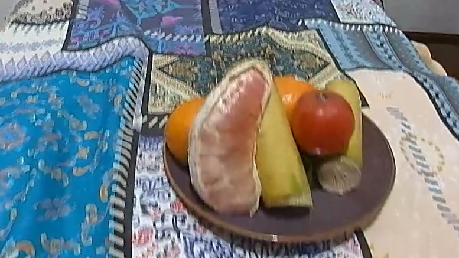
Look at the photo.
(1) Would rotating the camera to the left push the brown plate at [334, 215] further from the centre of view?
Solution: yes
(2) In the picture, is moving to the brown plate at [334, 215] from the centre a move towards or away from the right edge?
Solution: towards
